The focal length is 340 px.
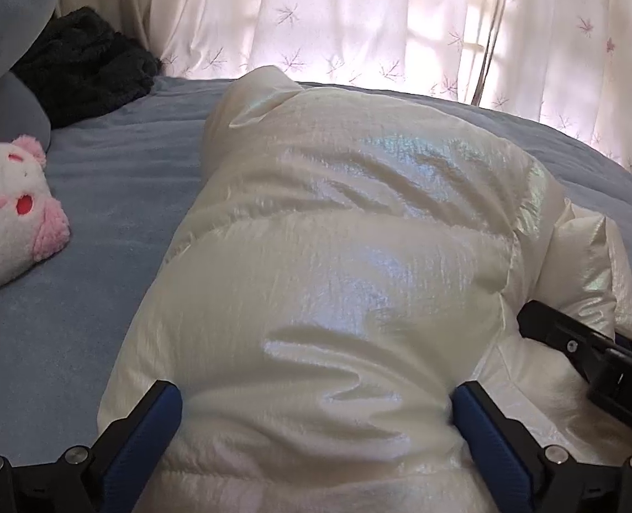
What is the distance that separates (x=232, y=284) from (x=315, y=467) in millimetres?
64

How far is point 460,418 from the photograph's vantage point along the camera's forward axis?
0.315ft

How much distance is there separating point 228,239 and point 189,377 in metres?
0.053

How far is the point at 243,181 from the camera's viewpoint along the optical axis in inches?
5.81

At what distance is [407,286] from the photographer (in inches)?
4.68

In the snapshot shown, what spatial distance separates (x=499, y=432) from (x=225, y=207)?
0.424 ft

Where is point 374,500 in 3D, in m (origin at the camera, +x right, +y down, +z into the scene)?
(0.015, 0.062, 0.071)

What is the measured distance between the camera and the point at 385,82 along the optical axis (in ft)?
3.655

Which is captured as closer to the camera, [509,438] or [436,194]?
[509,438]

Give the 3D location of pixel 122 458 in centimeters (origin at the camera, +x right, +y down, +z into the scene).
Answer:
(-5.1, 5.0, 6.6)

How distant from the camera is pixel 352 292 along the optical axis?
111 millimetres

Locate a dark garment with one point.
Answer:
(89, 62)

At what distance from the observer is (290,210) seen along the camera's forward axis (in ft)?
0.440

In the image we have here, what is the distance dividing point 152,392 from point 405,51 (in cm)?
127.8

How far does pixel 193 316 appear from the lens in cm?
11.0

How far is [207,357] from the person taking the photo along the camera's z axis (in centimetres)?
10.2

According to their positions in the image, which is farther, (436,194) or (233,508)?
(436,194)

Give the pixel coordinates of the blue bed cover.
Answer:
[23, 376]

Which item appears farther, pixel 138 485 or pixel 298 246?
pixel 298 246
